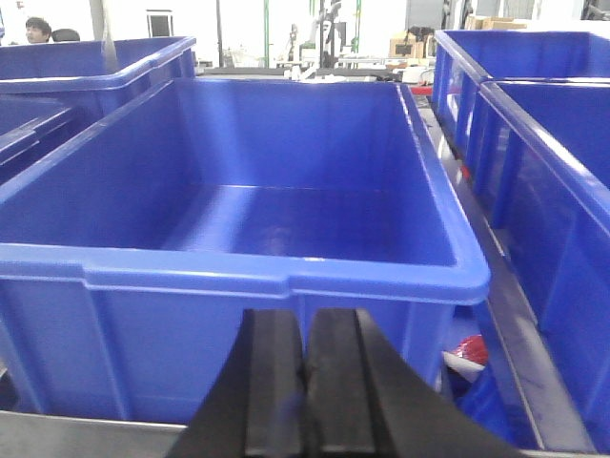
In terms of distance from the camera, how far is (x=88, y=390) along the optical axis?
1.150 ft

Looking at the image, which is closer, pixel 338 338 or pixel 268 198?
pixel 338 338

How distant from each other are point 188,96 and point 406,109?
325mm

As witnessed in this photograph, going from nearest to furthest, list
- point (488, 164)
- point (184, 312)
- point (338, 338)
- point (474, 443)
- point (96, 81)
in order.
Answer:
1. point (474, 443)
2. point (338, 338)
3. point (184, 312)
4. point (96, 81)
5. point (488, 164)

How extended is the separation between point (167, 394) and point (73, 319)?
8.6cm

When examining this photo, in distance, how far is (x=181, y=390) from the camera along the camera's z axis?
1.118 feet

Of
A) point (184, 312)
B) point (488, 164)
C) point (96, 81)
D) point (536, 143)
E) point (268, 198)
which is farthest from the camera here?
point (268, 198)

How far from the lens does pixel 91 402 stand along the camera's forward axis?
0.356 m

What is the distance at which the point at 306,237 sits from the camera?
2.026 feet

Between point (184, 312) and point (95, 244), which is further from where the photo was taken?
point (95, 244)

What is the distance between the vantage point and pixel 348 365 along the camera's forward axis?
9.1 centimetres

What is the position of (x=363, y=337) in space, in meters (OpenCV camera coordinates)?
(0.012, 0.026, 0.100)

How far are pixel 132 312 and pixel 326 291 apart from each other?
130 mm

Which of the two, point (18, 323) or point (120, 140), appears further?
point (120, 140)

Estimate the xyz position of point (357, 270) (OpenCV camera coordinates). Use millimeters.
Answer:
(32, 35, 286)

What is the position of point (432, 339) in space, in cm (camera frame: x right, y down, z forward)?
(8.1, 8.0, 30.3)

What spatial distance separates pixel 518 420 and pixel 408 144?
0.278 metres

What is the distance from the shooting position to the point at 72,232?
0.438m

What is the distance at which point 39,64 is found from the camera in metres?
0.915

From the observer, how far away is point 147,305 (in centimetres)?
30.6

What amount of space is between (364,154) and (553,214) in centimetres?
31.9

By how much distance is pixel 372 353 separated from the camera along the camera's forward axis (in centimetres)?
9.4

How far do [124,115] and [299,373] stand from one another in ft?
1.685
